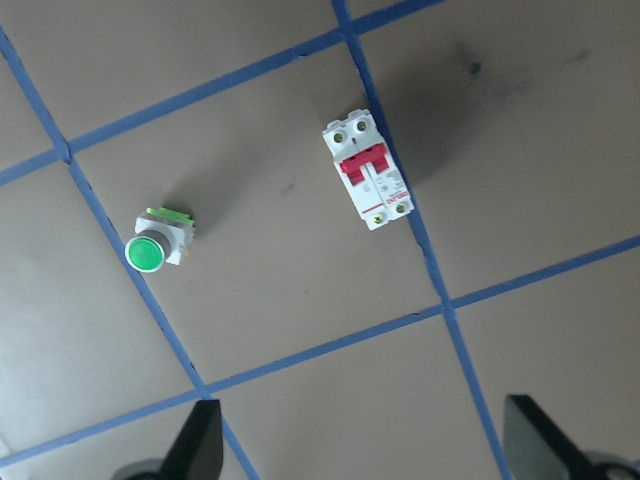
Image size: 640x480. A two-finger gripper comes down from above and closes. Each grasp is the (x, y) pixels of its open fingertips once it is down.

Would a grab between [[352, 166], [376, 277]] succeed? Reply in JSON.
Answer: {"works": false, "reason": "finger_hits_object"}

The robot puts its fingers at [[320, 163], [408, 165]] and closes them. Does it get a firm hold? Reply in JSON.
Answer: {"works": true}

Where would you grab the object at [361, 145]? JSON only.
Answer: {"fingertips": [[327, 180], [402, 143]]}

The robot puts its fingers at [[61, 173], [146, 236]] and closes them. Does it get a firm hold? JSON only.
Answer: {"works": false, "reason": "finger_hits_object"}

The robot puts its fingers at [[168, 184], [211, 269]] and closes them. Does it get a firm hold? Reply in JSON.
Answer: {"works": false, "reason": "slips"}

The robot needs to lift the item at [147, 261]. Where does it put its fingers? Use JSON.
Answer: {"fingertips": [[159, 273], [163, 204]]}

